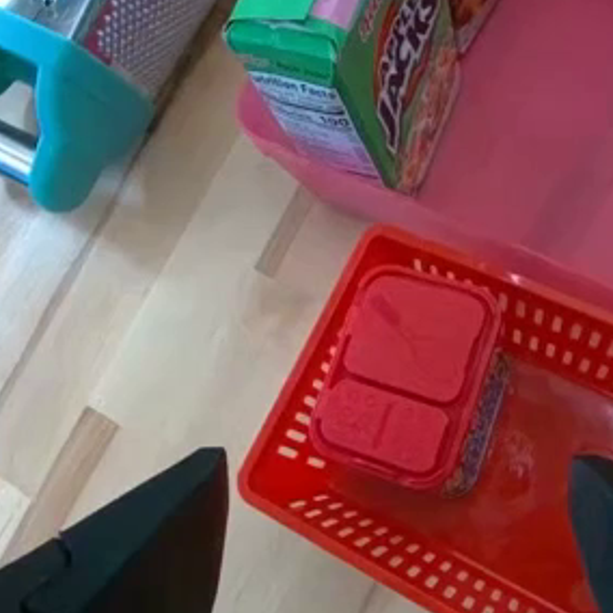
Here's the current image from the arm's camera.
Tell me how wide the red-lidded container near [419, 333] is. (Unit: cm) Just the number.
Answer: 4.6
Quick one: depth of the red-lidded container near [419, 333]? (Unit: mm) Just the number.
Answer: 217
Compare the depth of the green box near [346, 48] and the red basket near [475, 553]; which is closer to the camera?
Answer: green box
